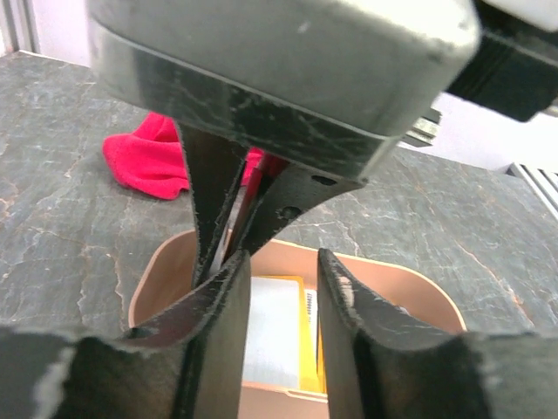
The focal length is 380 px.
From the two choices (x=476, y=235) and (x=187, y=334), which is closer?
(x=187, y=334)

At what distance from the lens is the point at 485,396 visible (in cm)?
3.0

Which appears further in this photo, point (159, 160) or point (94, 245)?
point (159, 160)

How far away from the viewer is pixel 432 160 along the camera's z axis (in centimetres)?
50.7

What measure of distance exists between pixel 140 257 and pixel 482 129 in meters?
0.492

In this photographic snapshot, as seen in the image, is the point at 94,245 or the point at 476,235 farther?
the point at 476,235

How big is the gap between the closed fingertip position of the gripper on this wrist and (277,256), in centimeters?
10.4

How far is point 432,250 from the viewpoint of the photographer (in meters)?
0.348

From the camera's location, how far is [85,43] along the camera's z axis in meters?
0.513

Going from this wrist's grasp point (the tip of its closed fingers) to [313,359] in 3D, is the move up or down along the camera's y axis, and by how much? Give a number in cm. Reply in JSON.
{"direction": "down", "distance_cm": 6.7}

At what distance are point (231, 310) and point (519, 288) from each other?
0.334 metres

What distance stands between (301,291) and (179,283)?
8.0cm

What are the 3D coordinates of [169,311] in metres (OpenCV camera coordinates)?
(-0.025, 0.024, 0.088)

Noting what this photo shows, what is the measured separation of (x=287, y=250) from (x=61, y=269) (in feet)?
0.485

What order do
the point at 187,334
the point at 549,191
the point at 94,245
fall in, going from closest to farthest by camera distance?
the point at 187,334 < the point at 94,245 < the point at 549,191

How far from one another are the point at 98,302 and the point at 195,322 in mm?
184

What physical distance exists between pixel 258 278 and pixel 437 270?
0.170m

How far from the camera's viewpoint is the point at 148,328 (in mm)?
75

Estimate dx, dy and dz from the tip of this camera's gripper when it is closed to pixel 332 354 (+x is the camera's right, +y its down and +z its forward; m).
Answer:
(0.012, 0.017, -0.056)

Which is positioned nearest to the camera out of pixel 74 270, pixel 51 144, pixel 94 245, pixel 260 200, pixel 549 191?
pixel 260 200

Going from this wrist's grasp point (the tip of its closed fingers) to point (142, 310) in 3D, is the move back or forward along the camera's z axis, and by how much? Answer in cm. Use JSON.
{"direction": "forward", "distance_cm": 5.1}

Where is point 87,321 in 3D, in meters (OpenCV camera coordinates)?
(-0.113, 0.066, 0.223)

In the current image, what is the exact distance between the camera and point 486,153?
554 millimetres

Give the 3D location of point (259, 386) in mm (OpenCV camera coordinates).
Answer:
(-9, 79, 168)

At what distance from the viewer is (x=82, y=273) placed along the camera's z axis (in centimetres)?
24.9

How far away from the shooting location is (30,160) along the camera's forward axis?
32.5 cm

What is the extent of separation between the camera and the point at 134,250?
0.895 ft
